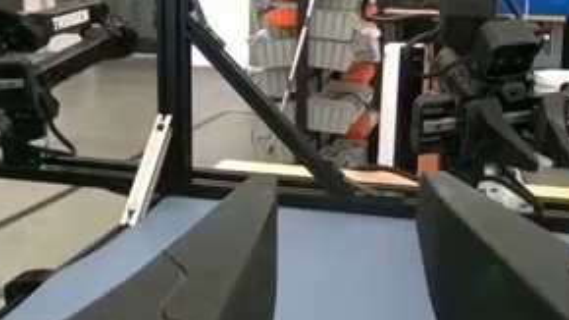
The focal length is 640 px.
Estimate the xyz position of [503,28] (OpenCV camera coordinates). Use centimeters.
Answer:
(20.3, -12.2, 57.6)

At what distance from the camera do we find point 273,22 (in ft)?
9.634

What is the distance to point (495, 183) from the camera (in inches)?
29.64

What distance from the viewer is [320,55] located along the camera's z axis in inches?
113.58

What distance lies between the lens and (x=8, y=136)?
842 millimetres

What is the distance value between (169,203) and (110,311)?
742mm

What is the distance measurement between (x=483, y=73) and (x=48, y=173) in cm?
58.2

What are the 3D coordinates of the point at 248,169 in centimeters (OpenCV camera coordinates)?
(-5.0, 1.1, 87.6)

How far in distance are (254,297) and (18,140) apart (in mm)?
855

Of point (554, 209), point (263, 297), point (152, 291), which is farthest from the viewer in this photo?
point (554, 209)

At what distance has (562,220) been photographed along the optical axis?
0.703 m

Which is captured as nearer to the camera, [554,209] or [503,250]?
[503,250]

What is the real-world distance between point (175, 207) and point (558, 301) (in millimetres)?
740

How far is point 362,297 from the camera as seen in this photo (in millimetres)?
568

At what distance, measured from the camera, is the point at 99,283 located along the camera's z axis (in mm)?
580

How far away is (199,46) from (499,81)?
36.0cm

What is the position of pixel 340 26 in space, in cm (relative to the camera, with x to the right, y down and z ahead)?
(25.7, -61.8, 287.6)

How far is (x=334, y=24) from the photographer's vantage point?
9.415 feet

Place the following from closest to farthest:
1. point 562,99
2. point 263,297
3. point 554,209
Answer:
point 263,297, point 562,99, point 554,209

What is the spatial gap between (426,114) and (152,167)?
1.134ft

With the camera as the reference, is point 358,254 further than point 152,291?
Yes

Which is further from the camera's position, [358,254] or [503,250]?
[358,254]

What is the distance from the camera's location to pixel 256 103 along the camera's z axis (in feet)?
2.521
